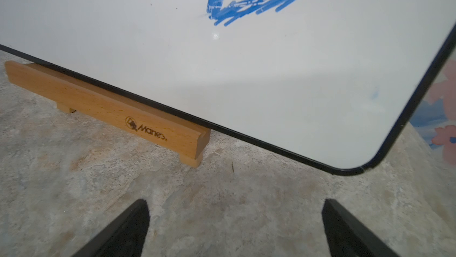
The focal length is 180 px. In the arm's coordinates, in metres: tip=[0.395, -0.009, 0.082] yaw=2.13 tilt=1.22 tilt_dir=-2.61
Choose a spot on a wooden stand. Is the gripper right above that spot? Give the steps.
Wooden stand: at (150, 123)
Going straight down, the gripper lands at: (233, 237)
Offset right in the picture ≈ -0.067 m
Offset up in the picture ≈ 0.056 m
Picture right, in the arm's axes = (cos(yaw), sin(yaw)) = (cos(2.13), sin(2.13)) = (-0.531, 0.848)
Picture up, in the arm's axes = (-sin(yaw), cos(yaw)) = (-0.848, -0.531)
Move = offset right · picture right + offset up · picture up = -0.067 · (-0.531, 0.848) + 0.056 · (-0.848, -0.531) = (-0.012, -0.087) m
Goal = tip + move = (0.395, -0.009) + (-0.012, -0.087) = (0.383, -0.096) m
Distance to move = √((-0.012)² + (-0.087)²) = 0.088 m
Lined up (within 0.02 m)? 0.088 ≥ 0.02, so no
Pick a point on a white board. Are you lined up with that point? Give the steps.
White board: at (305, 75)
Going straight down, the gripper lands at: (233, 237)
Offset right in the picture ≈ 0.039 m
Offset up in the picture ≈ 0.066 m
Picture right, in the arm's axes = (cos(yaw), sin(yaw)) = (cos(2.13), sin(2.13)) = (-0.531, 0.848)
Picture up, in the arm's axes = (-sin(yaw), cos(yaw)) = (-0.848, -0.531)
Move = offset right · picture right + offset up · picture up = 0.039 · (-0.531, 0.848) + 0.066 · (-0.848, -0.531) = (-0.077, -0.002) m
Goal = tip + move = (0.395, -0.009) + (-0.077, -0.002) = (0.318, -0.011) m
Distance to move = √((-0.077)² + (-0.002)²) = 0.077 m
Lined up (within 0.02 m)? 0.077 ≥ 0.02, so no
